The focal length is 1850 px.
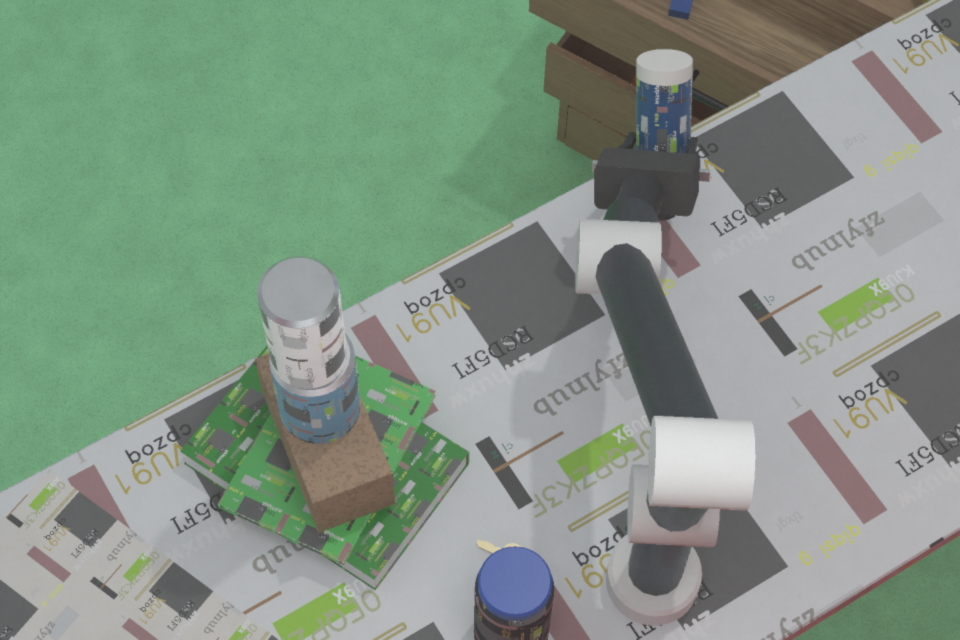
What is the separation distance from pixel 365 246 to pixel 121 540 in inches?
45.95

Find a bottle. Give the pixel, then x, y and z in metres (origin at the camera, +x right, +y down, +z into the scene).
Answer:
[663,102], at (0.180, -0.213, 1.809)

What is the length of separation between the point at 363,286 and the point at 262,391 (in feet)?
3.489

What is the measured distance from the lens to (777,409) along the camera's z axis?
182.4 centimetres

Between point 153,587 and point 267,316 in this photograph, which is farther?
point 153,587

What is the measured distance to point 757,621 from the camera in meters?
1.724

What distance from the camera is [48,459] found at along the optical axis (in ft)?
8.840

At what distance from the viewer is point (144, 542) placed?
69.04 inches

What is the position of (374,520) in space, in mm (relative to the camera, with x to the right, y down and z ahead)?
(-99, 188, 1734)

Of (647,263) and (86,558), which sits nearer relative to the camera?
(647,263)

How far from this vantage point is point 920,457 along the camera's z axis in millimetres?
1802

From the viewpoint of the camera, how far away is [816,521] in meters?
1.770

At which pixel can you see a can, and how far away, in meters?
(303, 321), 1.472 meters

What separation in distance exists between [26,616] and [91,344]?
110.1 cm

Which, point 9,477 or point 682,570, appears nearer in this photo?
point 682,570

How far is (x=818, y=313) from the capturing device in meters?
1.874

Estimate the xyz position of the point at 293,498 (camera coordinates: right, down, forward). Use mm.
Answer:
(-175, 167, 1731)

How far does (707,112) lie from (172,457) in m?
1.152

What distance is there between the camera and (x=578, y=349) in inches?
72.93
